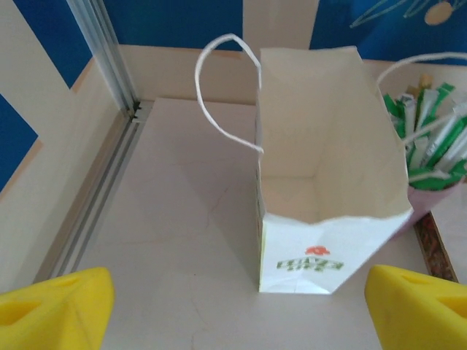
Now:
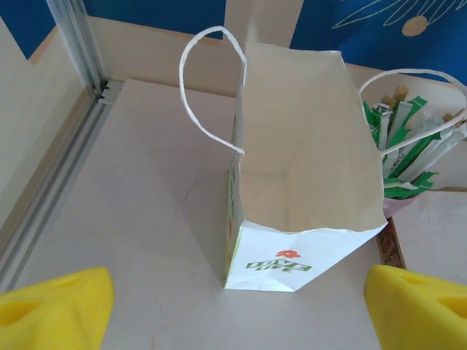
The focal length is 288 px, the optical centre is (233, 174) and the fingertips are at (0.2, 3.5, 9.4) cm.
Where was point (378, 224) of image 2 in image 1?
[402, 209]
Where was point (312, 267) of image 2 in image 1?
[344, 265]
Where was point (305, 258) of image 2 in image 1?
[335, 255]
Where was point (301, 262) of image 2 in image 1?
[332, 259]
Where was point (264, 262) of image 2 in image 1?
[294, 261]
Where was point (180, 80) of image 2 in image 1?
[197, 87]
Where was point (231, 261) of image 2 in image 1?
[261, 260]
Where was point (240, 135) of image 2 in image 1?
[259, 135]
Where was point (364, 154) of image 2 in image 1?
[387, 144]
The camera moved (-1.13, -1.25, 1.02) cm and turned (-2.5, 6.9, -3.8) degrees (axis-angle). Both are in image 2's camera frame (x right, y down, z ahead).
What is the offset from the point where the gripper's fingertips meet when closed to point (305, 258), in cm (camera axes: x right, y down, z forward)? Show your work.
Match in image 1: (335, 255)
Lens distortion: small
Corrected for the turn = (335, 255) rotated by (2.5, -6.9, 3.8) degrees = (292, 244)
Disparity in y = 244 - 258 = -14 px
Pixels from centre = 244 - 174 = 70 px
Depth = (focal length * move down - pixels from centre * move ahead) / disparity = (288 * (-1.25) - 70 * 1.02) / (-14) = (-360 - 71.4) / (-14) = -431.4 / (-14) = 30.8 cm
Right of the camera = (x - centre x) * depth / focal length = (305 - 233) * 30.8 / 288 = 7.7 cm
Down from the camera = (y - centre y) * depth / focal length = (258 - 174) * 30.8 / 288 = 9.0 cm
Offset = (right, down, depth) - fingertips = (7.7, 9.0, 30.8) - (0.2, 3.5, 9.4) = (7.5, 5.5, 21.4) cm
Would closing now pinch that exact spot? no
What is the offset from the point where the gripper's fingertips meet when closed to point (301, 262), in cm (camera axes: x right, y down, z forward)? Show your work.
Match in image 1: (332, 259)
Lens distortion: small
Corrected for the turn = (332, 259) rotated by (2.5, -6.9, 3.8) degrees = (289, 248)
Disparity in y = 248 - 262 = -14 px
Pixels from centre = 248 - 174 = 74 px
Depth = (focal length * move down - pixels from centre * move ahead) / disparity = (288 * (-1.25) - 74 * 1.02) / (-14) = (-360 - 75.48) / (-14) = -435.48 / (-14) = 31.1 cm
Right of the camera = (x - centre x) * depth / focal length = (301 - 233) * 31.1 / 288 = 7.3 cm
Down from the camera = (y - centre y) * depth / focal length = (262 - 174) * 31.1 / 288 = 9.5 cm
Offset = (right, down, depth) - fingertips = (7.3, 9.5, 31.1) - (0.2, 3.5, 9.4) = (7.1, 6.0, 21.7) cm
Would closing now pinch that exact spot? no
